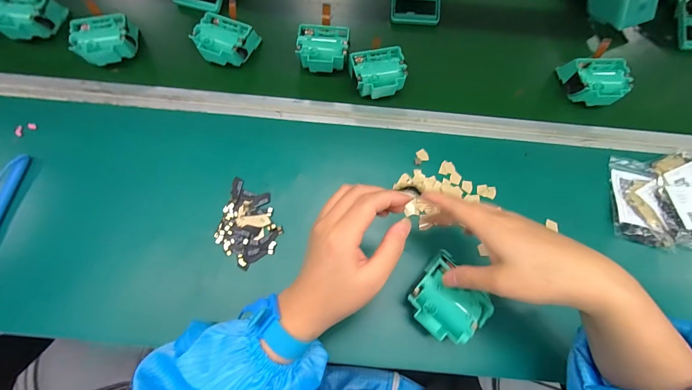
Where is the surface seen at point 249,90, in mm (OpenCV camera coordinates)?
(-155, -167, 502)

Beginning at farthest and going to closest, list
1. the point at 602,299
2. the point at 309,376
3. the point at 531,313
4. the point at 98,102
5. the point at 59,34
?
the point at 59,34 → the point at 98,102 → the point at 531,313 → the point at 309,376 → the point at 602,299

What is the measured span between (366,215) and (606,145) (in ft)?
1.35

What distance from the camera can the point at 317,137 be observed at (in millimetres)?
439

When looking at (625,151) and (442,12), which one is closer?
(625,151)

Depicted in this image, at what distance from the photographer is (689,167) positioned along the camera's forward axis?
0.42 meters

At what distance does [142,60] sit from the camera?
500 mm

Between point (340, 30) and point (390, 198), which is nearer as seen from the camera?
point (390, 198)

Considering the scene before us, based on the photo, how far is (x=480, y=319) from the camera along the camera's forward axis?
32.8cm

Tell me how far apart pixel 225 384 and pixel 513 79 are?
554 millimetres

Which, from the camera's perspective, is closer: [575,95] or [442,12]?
[575,95]

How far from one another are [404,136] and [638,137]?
0.33 meters

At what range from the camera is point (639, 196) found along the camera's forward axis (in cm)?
41.5

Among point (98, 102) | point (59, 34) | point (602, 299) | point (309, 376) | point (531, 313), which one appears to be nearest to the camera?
point (602, 299)

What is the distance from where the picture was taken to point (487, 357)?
1.296ft

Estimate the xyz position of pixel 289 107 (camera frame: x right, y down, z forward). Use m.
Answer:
(-0.082, -0.128, 0.457)

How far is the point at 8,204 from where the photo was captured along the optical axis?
1.294 feet

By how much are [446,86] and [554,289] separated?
376 millimetres

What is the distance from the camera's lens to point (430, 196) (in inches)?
12.23

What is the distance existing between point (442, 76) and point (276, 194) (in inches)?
13.50

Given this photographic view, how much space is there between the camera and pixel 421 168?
1.398ft

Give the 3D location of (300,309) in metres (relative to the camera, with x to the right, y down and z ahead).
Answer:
(-0.038, 0.097, 0.265)

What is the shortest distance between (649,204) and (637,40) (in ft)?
1.08
